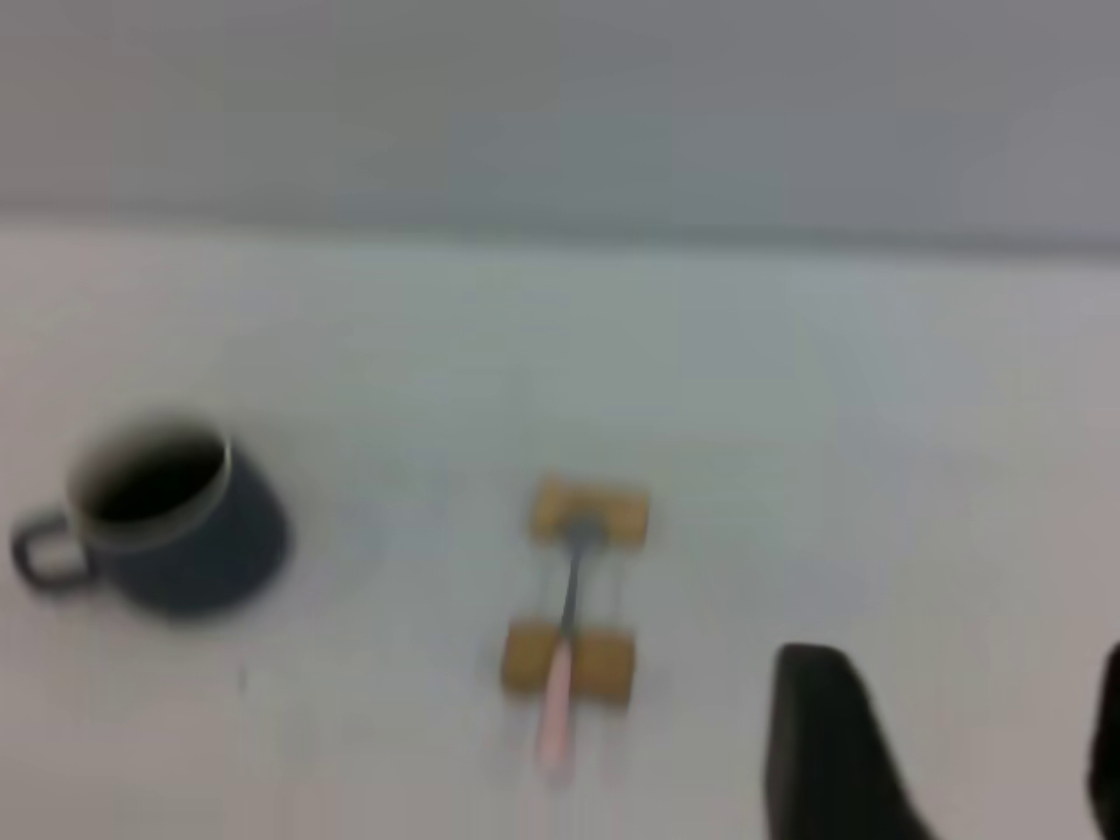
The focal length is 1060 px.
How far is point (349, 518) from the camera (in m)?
0.566
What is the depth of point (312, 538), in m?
0.559
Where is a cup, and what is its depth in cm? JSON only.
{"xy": [172, 517], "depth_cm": 49.9}
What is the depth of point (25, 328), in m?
0.662
